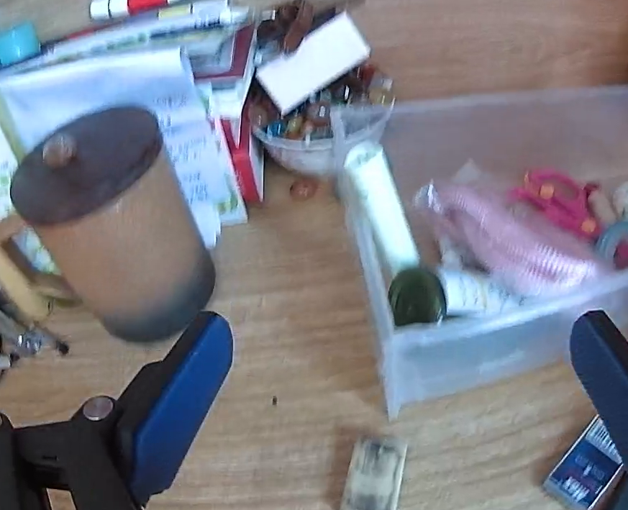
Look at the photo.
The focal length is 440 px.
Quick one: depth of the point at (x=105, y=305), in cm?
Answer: I'd say 22.6 centimetres.
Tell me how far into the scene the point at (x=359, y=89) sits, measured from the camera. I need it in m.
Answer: It's 0.306 metres away.
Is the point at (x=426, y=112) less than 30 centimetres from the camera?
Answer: Yes.
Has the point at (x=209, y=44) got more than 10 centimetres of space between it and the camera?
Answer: Yes.
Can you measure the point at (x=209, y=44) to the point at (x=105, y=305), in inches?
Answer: It comes to 5.9 inches.
